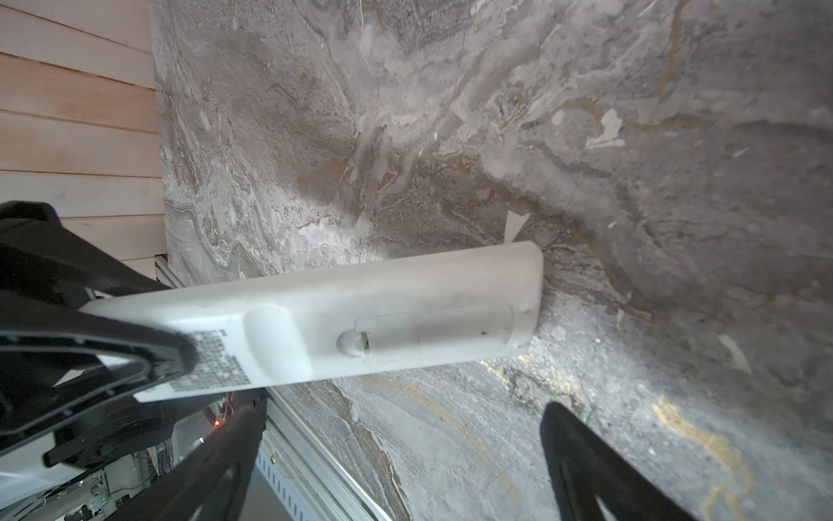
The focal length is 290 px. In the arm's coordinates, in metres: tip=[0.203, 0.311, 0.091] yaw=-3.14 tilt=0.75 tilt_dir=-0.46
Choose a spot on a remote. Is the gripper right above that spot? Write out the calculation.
Remote: at (360, 311)
Spot straight below the gripper: (452, 371)
Gap right in the picture ≈ -0.022 m
Gap up in the picture ≈ 0.029 m
Picture right, in the arm's axes = (cos(yaw), sin(yaw)) = (cos(-3.14), sin(-3.14)) = (-1.000, -0.002)
Picture up, in the arm's axes = (-sin(yaw), cos(yaw)) = (0.002, -1.000)
Move = gap right × picture right + gap up × picture up = -0.022 × (-1.000, -0.002) + 0.029 × (0.002, -1.000) = (0.022, -0.029) m
Goal = tip + move = (0.203, 0.311) + (0.022, -0.029) = (0.225, 0.282) m
Length of the move = √(0.022² + (-0.029)²) = 0.036 m
Lined up (within 0.02 m)? 0.036 ≥ 0.02, so no
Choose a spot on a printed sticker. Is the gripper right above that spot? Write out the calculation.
Printed sticker: at (211, 361)
Spot straight below the gripper: (452, 371)
Gap right in the picture ≈ -0.072 m
Gap up in the picture ≈ 0.008 m
Picture right, in the arm's axes = (cos(yaw), sin(yaw)) = (cos(-3.14), sin(-3.14)) = (-1.000, -0.002)
Picture up, in the arm's axes = (-sin(yaw), cos(yaw)) = (0.002, -1.000)
Move = gap right × picture right + gap up × picture up = -0.072 × (-1.000, -0.002) + 0.008 × (0.002, -1.000) = (0.072, -0.008) m
Goal = tip + move = (0.203, 0.311) + (0.072, -0.008) = (0.275, 0.303) m
Length of the move = √(0.072² + (-0.008)²) = 0.072 m
Lined up (within 0.02 m)? 0.072 ≥ 0.02, so no
